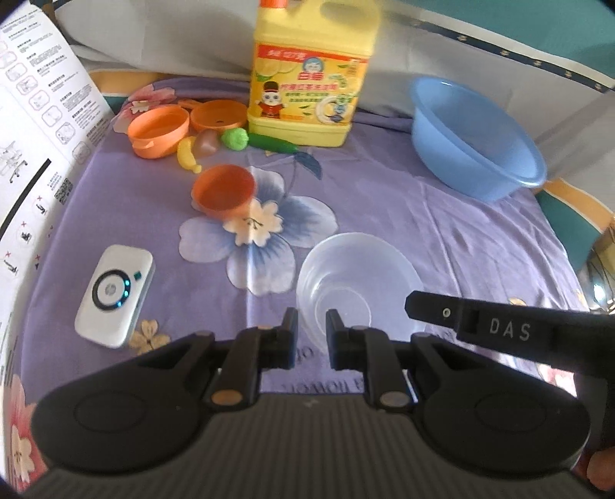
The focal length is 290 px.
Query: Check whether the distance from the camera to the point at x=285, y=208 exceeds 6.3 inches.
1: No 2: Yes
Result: 2
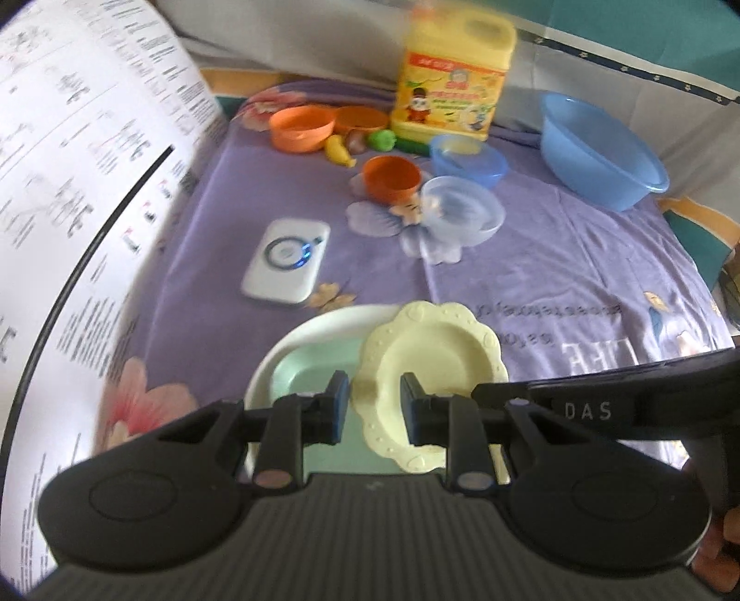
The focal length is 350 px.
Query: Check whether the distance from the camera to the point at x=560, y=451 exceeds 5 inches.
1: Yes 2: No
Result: 2
